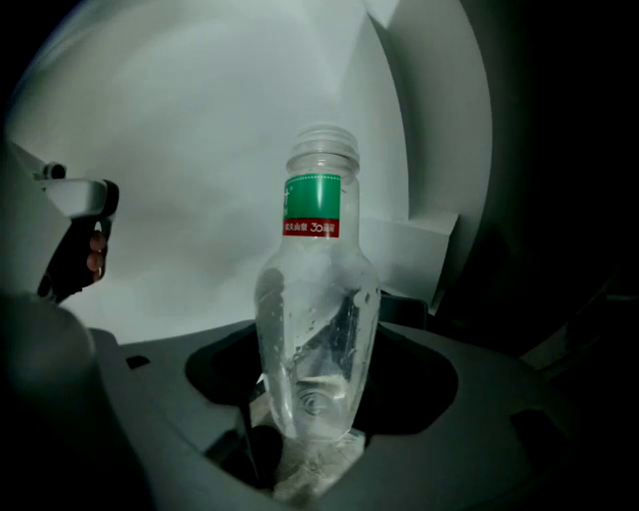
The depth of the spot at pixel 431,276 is 0.347m.
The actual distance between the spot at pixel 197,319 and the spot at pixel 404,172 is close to 0.536m.
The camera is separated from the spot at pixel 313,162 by 0.065m.
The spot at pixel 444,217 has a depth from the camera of 0.304m.
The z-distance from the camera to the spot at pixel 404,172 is 0.280m.
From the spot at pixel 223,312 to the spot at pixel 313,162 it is 0.340m.
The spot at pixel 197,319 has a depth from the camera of 0.244m.
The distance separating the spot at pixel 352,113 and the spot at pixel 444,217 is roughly 0.328m.
